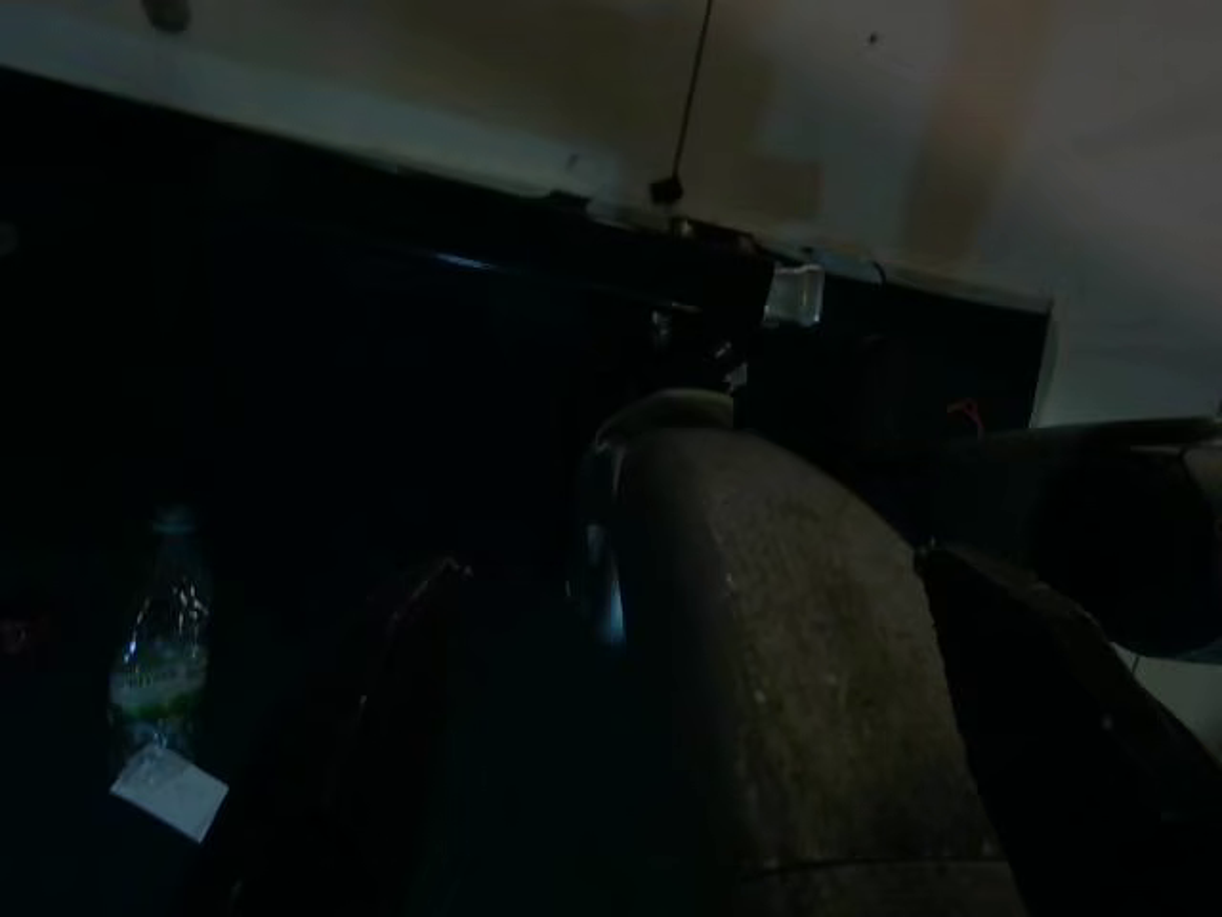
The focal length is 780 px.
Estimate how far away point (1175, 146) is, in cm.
41.0
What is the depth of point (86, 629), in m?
0.40
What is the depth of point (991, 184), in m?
0.41
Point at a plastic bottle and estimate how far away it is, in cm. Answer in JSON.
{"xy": [159, 673], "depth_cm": 39.9}
